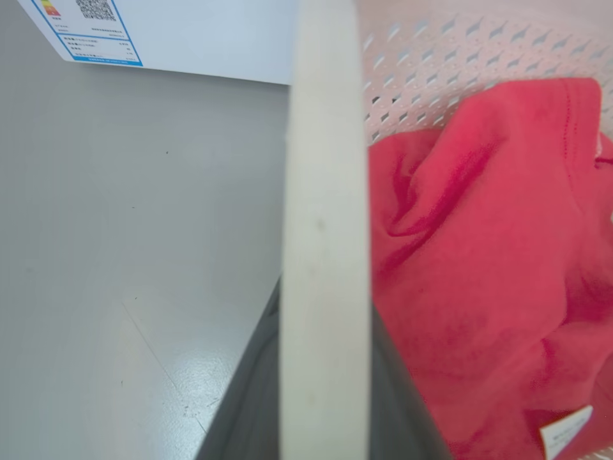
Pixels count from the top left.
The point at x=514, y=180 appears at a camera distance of 12.6 centimetres.
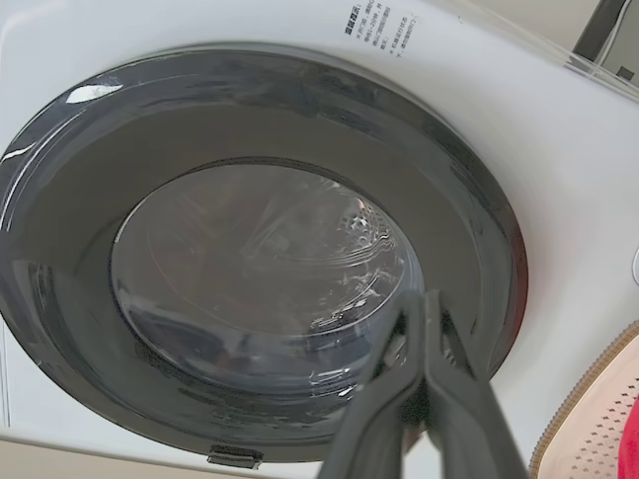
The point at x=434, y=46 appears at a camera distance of 35.2 centimetres.
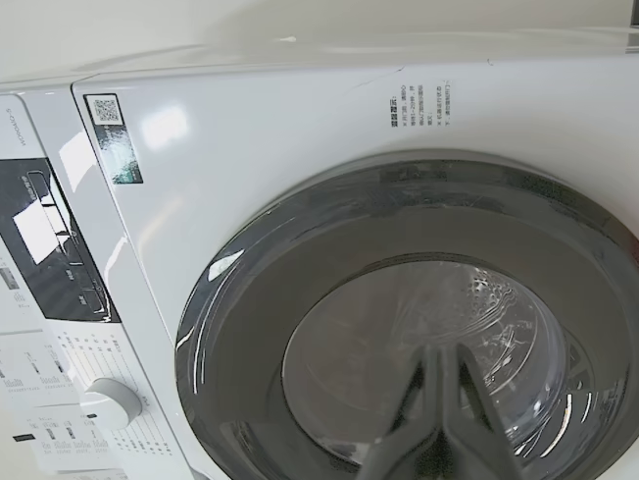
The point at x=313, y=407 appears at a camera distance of 52.2 centimetres.
